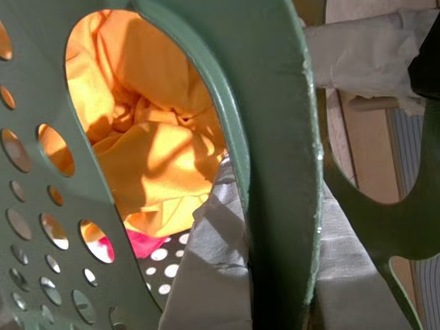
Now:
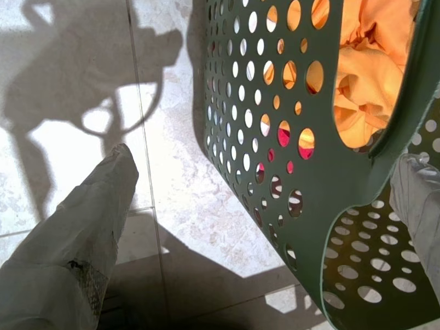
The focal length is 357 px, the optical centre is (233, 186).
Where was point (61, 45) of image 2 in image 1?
out of view
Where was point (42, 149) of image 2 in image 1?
out of view
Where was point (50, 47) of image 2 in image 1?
out of view
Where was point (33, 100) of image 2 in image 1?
out of view
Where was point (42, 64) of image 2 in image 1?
out of view
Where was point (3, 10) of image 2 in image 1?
out of view
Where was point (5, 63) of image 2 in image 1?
out of view
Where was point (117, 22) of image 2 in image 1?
out of view
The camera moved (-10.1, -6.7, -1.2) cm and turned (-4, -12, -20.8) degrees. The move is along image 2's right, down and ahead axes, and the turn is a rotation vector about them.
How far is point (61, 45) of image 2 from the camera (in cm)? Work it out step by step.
In image 1: out of view, so can't triangulate
Depth by eye ≈ 42.0 cm
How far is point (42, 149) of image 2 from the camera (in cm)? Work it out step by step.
In image 1: out of view, so can't triangulate
Depth by eye ≈ 44.2 cm
